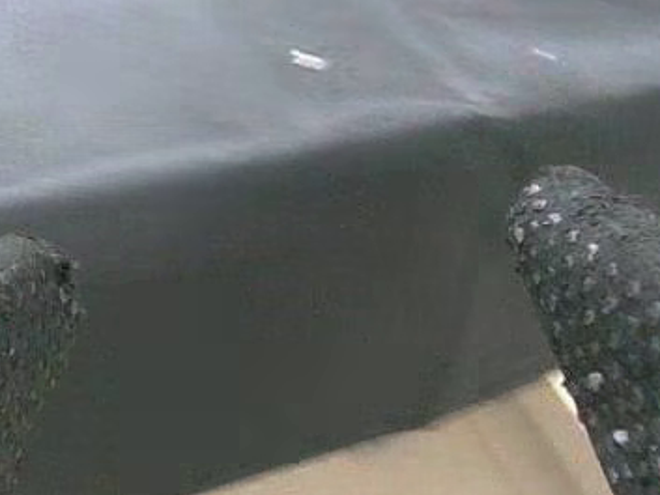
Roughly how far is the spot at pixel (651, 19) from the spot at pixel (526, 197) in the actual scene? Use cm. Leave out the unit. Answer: 18.6
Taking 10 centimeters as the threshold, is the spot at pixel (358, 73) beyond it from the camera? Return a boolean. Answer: true
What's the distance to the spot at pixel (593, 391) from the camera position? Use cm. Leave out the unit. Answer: 8.7
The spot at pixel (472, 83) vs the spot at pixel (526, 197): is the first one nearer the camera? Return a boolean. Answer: false
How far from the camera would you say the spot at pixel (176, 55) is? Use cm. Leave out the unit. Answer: 21.5
